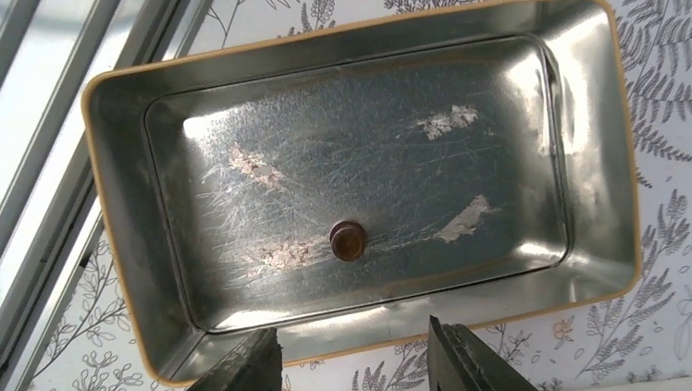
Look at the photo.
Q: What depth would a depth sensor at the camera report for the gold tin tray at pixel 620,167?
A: Relative to the camera, the gold tin tray at pixel 620,167 sits at a depth of 16.1 cm.
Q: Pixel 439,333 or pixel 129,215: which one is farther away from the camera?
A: As for pixel 439,333 and pixel 129,215, the farther away is pixel 129,215.
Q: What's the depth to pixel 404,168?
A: The distance between the lens and pixel 404,168 is 19.1 cm.
